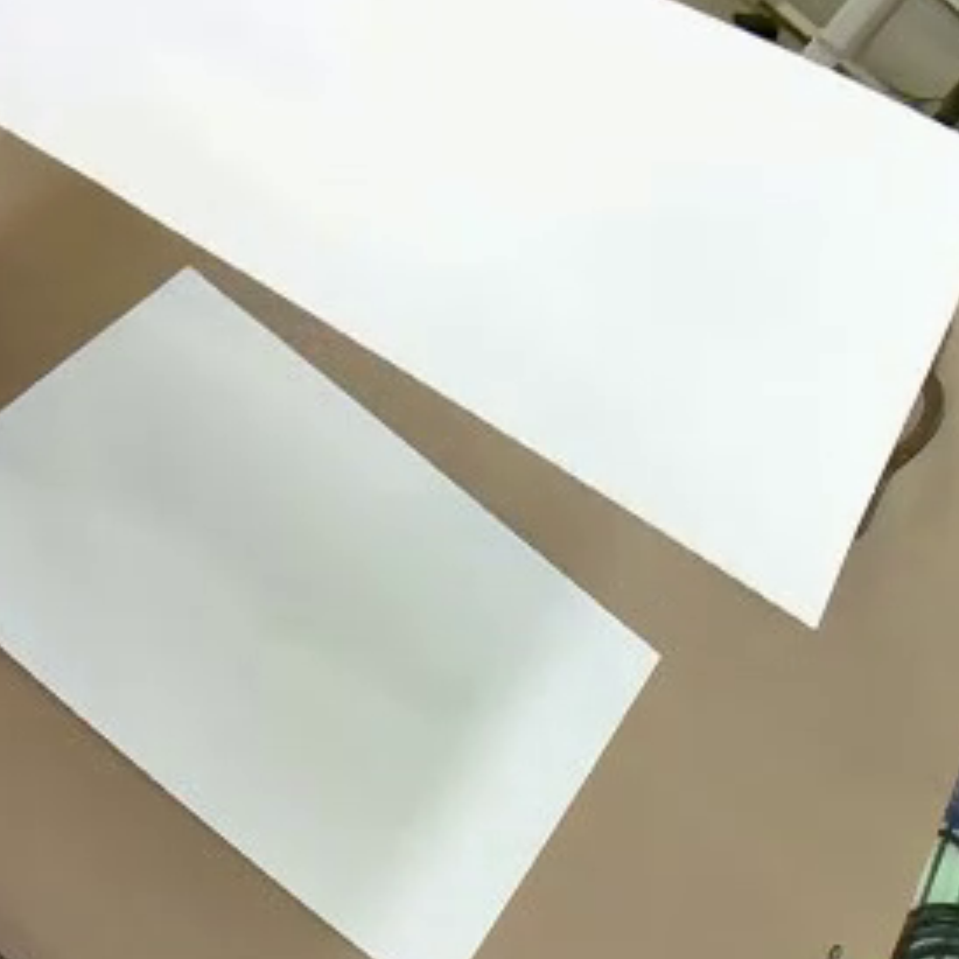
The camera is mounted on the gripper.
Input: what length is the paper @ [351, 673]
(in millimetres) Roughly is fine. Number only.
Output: 294
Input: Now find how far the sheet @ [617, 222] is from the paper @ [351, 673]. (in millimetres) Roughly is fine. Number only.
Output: 251
